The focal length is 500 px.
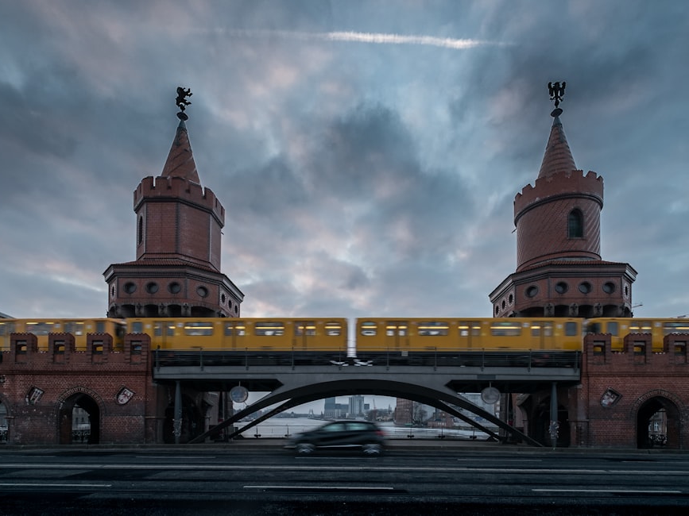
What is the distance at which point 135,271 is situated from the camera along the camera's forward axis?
3763 centimetres

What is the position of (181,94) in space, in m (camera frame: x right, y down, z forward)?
(-14.39, -14.52, 44.47)

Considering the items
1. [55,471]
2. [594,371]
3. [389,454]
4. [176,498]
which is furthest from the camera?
[594,371]

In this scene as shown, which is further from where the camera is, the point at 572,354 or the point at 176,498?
the point at 572,354

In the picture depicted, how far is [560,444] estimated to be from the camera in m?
29.4

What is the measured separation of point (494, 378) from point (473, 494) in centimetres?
1455

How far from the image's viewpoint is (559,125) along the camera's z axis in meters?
41.6

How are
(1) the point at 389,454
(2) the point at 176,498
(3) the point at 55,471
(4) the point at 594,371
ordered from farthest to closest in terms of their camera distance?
(4) the point at 594,371, (1) the point at 389,454, (3) the point at 55,471, (2) the point at 176,498

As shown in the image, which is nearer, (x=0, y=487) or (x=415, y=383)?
(x=0, y=487)

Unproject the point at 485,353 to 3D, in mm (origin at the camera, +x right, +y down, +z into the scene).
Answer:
(7863, 5322, 27287)

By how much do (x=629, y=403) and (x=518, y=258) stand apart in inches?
686

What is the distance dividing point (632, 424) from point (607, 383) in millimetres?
2323

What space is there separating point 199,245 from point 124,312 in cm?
753

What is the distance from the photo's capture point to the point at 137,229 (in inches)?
1644

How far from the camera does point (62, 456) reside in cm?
2203

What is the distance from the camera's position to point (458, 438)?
40.4 m

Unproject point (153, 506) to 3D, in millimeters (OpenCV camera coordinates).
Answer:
(-4331, 5673, 11454)

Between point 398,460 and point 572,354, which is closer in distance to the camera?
point 398,460

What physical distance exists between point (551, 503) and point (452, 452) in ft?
42.3

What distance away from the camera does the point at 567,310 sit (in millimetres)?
35547

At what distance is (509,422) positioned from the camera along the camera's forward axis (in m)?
39.4

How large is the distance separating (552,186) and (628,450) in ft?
69.4

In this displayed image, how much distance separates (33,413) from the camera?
1102 inches
